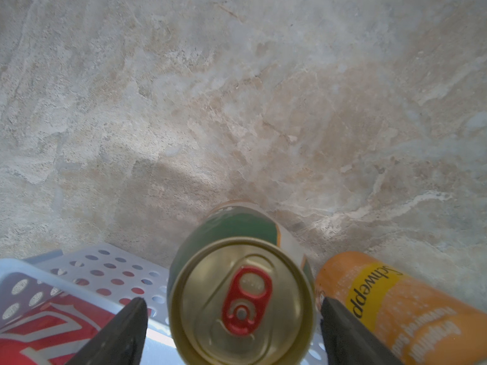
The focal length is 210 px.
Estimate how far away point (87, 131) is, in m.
0.200
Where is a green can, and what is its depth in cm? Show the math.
Position in the image: (241, 306)
Endpoints: (168, 282), (313, 282)
Size in pixels = 313 − 168 = 145 px
Actual size ≈ 5.5 cm
Depth = focal length × actual size / size in pixels = 210 × 5.5 / 145 = 8.0 cm
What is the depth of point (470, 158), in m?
0.193
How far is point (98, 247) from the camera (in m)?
0.183
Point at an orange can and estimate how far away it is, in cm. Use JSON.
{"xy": [434, 331], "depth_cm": 9.2}
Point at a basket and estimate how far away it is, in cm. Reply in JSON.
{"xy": [112, 277], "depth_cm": 14.3}
